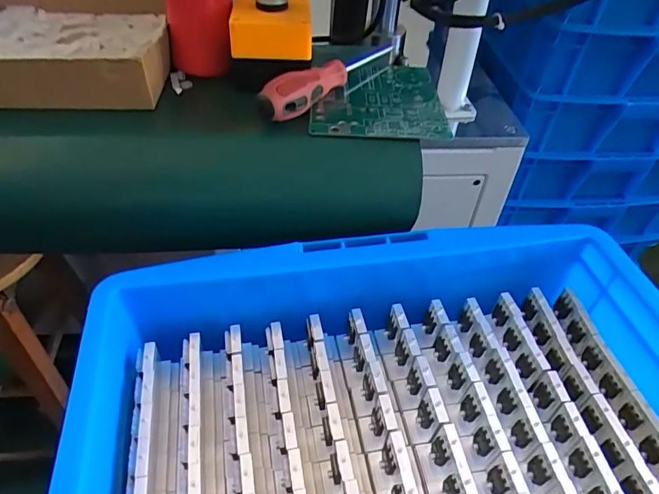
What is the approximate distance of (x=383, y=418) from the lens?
325 millimetres

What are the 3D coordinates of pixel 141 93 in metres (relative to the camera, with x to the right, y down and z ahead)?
(-0.161, -0.131, 0.409)

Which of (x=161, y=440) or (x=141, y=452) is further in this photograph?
(x=161, y=440)

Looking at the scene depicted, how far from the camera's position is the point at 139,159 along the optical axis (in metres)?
0.400

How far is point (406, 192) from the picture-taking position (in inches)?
15.96

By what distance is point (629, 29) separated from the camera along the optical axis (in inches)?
28.33

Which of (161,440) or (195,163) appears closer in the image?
(161,440)

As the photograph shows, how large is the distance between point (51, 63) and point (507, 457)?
44.8 cm

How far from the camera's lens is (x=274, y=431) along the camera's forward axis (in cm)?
35.3

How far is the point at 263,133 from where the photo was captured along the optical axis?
40.5 cm

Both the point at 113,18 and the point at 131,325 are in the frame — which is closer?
the point at 131,325

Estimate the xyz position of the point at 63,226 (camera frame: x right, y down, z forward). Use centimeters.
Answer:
(-22.9, -1.8, 41.3)

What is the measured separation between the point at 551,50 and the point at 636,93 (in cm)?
18.1

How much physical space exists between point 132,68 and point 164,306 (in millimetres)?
194

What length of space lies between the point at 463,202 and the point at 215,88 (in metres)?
0.388

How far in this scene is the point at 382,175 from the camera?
0.392 m

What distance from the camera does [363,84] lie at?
1.644ft

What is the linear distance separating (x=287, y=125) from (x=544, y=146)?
1.987 ft

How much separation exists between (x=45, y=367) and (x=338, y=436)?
0.663m

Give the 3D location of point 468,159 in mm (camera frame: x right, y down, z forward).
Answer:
(181, -114, 623)

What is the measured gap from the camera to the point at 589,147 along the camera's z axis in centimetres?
85.3

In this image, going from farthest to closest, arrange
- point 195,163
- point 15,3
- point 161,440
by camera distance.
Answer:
point 15,3 → point 195,163 → point 161,440

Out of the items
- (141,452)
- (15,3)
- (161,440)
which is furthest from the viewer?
(15,3)
